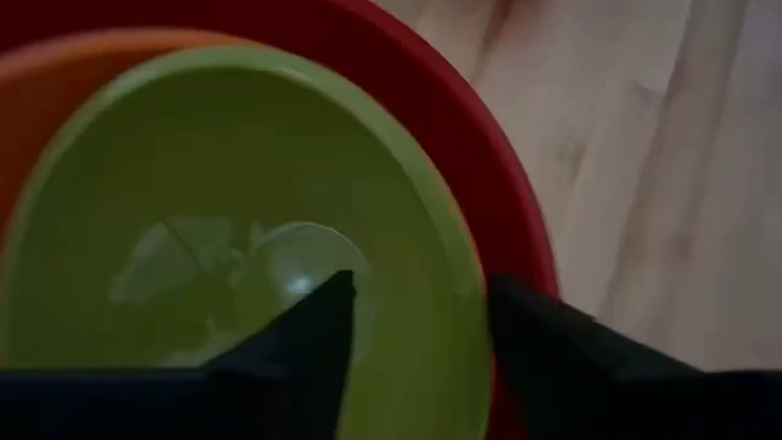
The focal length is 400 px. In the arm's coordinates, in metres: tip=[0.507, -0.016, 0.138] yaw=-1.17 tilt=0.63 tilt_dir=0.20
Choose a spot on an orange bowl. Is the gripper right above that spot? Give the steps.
Orange bowl: pixel (73, 73)
Spot straight below the gripper: (380, 313)
Gap right in the picture: about -0.120 m
Gap up in the picture: about 0.076 m
Picture right, in the arm's axes = (cos(yaw), sin(yaw)) = (cos(-1.17), sin(-1.17)) = (0.390, -0.921)
Picture up, in the arm's axes = (-sin(yaw), cos(yaw)) = (0.921, 0.390)
Move = gap right * picture right + gap up * picture up = -0.120 * (0.390, -0.921) + 0.076 * (0.921, 0.390) = (0.023, 0.140) m
Target = tip + move = (0.507, -0.016) + (0.023, 0.140) = (0.530, 0.124) m
Length of the move = sqrt(0.023^2 + 0.140^2) = 0.142 m
Lined up (within 0.02 m)? 0.142 >= 0.02, so no
